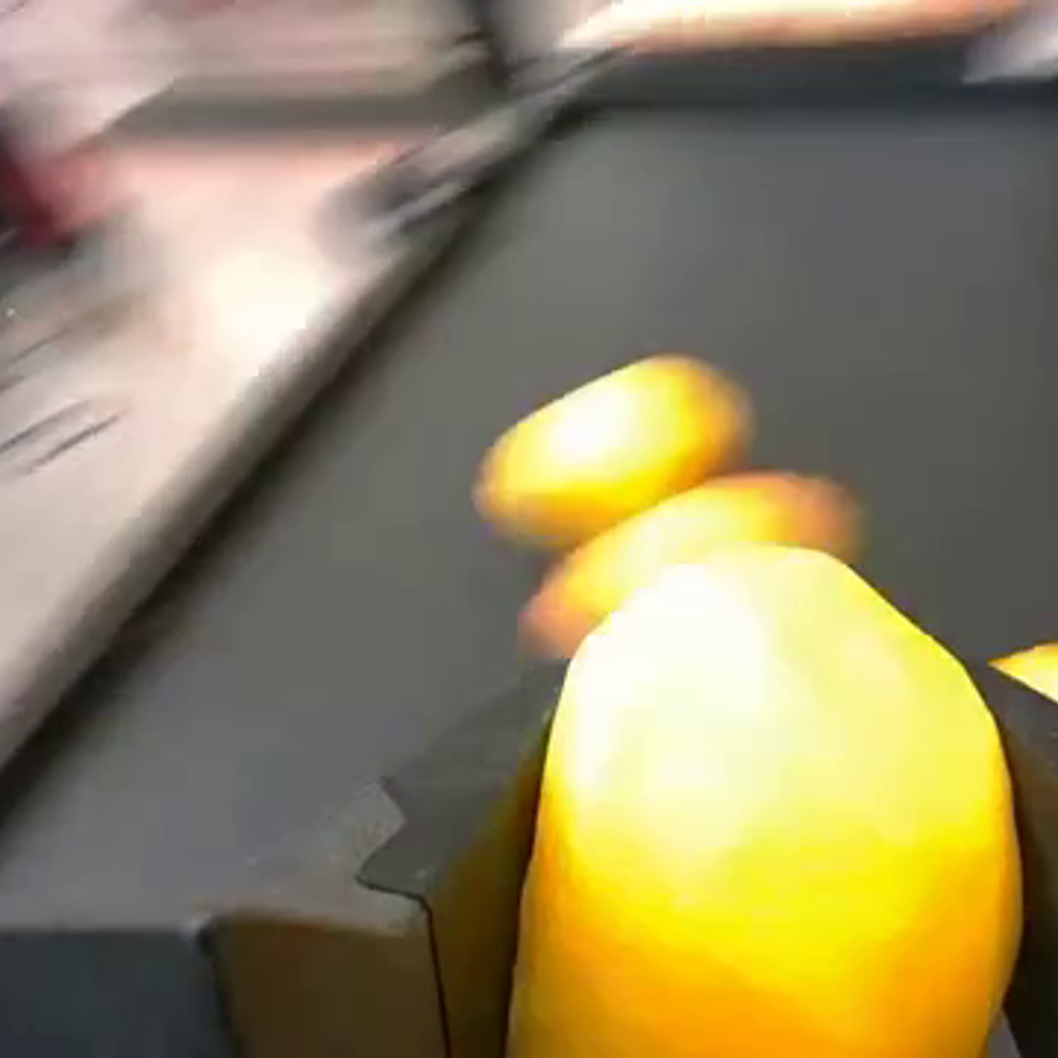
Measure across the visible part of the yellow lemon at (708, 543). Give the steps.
Actual span ≈ 12.7 cm
Edges: (526, 606), (846, 496)
Span in pixels = √((846 - 526)² + (606 - 496)²) = 338 px
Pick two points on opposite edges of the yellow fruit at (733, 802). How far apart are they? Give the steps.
Actual span ≈ 3.9 cm
Edges: (542, 802), (1009, 802)
Span in pixels = 1009 - 542 = 467 px
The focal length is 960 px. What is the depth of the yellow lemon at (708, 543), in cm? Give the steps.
Distance = focal length × actual span / span in pixels = 960 × 12.7 / 338 = 36.1 cm
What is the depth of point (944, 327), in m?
0.419
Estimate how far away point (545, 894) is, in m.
0.076
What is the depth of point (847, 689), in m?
0.078
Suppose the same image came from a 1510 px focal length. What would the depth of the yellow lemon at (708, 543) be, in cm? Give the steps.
Distance = focal length × actual span / span in pixels = 1510 × 12.7 / 338 = 56.7 cm
